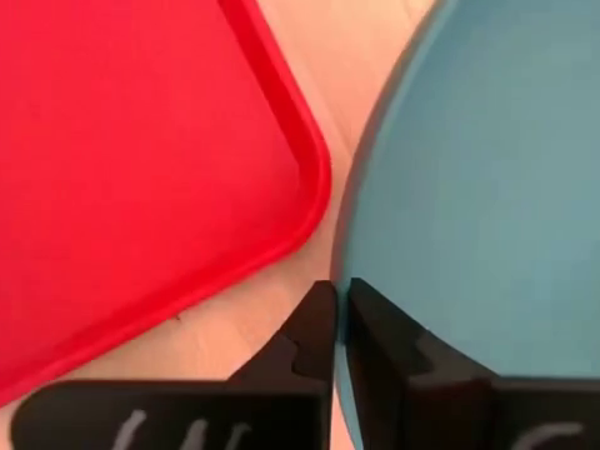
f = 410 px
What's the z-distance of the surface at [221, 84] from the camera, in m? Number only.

0.291

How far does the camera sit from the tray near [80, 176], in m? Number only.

0.276

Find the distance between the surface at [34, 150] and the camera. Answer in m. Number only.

0.271

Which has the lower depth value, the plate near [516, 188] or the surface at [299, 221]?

plate near [516, 188]

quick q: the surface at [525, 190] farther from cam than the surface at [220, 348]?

No.

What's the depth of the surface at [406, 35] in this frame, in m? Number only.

0.310

